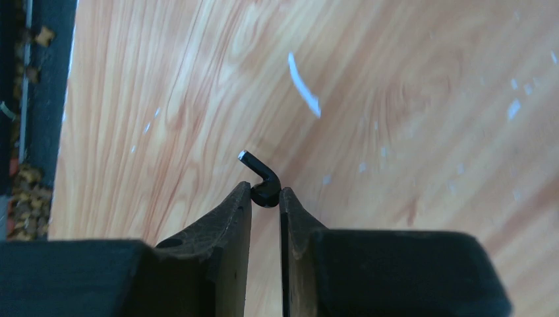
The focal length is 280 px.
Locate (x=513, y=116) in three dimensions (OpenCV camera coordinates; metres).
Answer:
(0.121, -0.021, 0.143)

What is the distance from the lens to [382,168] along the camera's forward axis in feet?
0.521

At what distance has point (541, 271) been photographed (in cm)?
18.8

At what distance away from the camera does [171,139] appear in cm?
15.6

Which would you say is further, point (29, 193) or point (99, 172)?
point (29, 193)

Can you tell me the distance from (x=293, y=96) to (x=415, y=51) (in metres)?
0.061

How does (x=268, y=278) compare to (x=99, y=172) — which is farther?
(x=268, y=278)

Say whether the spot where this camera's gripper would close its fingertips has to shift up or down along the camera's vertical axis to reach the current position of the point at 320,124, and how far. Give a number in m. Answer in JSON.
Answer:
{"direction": "up", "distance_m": 0.035}

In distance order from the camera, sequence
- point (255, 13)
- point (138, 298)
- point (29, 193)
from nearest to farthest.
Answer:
1. point (138, 298)
2. point (255, 13)
3. point (29, 193)

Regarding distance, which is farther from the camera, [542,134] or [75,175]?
[75,175]

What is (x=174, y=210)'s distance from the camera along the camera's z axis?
176mm

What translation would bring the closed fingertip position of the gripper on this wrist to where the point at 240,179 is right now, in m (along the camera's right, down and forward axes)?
(-0.015, -0.005, 0.016)

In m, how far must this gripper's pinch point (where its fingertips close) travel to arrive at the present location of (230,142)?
0.033

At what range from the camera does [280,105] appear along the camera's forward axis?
14.5 centimetres

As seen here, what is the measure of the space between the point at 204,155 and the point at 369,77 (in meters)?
0.096

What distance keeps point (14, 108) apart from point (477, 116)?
25.6 centimetres

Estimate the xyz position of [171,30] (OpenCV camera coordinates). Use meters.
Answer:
(-0.049, -0.059, 0.131)

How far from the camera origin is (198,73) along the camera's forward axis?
0.140 m

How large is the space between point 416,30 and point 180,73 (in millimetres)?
114

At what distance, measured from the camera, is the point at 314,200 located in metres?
0.169

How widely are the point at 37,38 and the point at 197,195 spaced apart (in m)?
0.120

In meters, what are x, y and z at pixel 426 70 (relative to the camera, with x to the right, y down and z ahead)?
(0.072, -0.041, 0.135)

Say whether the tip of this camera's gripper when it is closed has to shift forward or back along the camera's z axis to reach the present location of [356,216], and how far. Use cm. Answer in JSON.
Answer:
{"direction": "forward", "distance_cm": 2.5}

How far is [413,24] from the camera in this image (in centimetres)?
12.7

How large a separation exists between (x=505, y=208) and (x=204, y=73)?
18.9 centimetres

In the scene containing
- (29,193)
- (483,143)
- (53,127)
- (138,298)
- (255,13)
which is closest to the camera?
(138,298)

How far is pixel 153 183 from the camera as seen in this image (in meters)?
0.168
